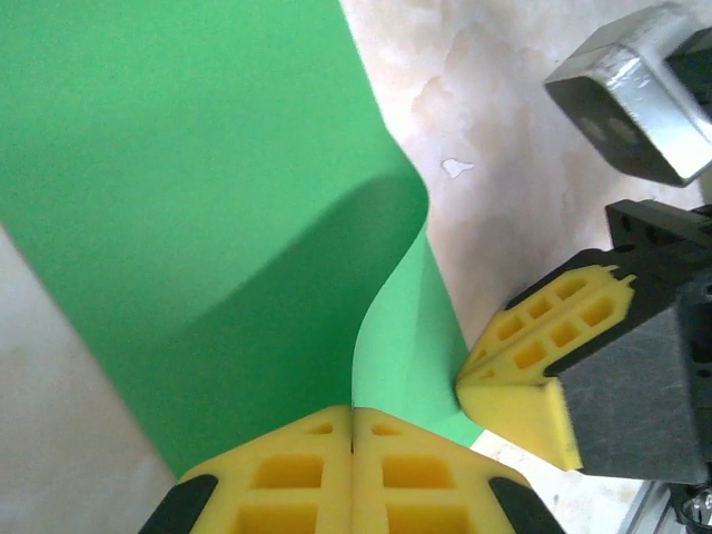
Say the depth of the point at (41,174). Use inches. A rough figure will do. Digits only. 3
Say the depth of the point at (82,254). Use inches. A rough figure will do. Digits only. 3
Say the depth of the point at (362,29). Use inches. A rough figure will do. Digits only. 5
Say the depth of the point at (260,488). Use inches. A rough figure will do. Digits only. 3
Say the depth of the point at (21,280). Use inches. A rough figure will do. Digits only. 3
